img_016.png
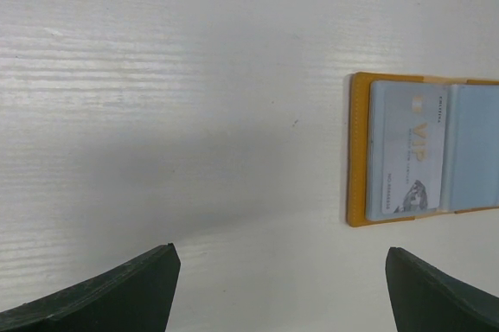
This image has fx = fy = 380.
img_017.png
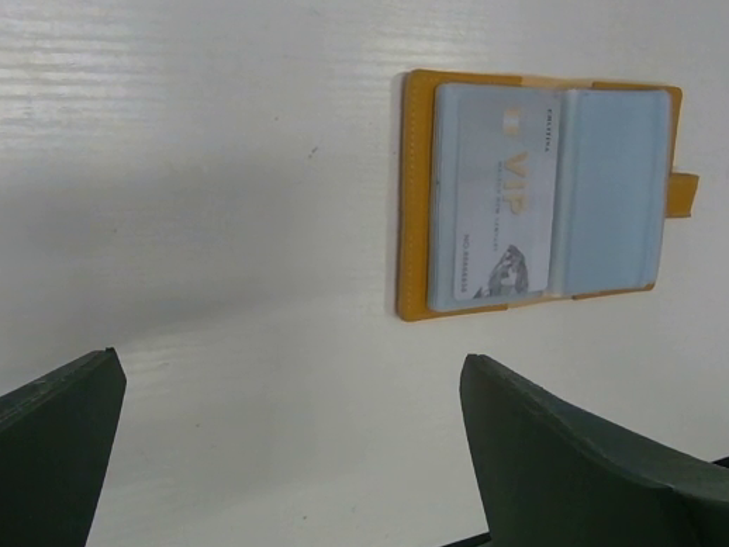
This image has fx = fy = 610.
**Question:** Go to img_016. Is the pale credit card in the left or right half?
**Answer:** right

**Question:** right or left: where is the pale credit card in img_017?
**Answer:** right

